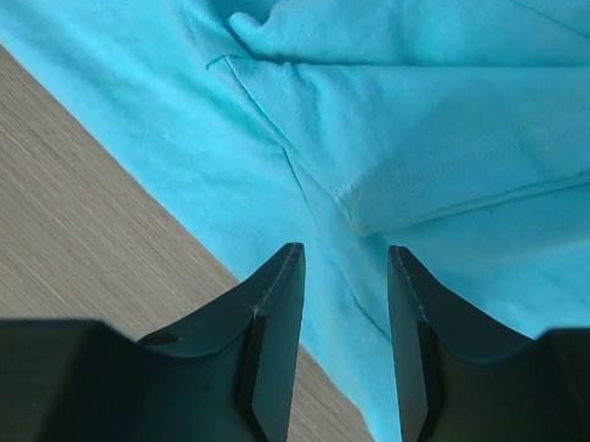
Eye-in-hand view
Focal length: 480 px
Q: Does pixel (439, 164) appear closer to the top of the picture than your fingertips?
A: Yes.
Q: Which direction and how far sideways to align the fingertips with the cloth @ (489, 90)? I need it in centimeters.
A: Close to 4.9 centimeters to the right.
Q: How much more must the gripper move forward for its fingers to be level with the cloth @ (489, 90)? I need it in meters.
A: 0.050 meters from the fingertips.
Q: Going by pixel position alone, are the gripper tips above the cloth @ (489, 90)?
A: No.
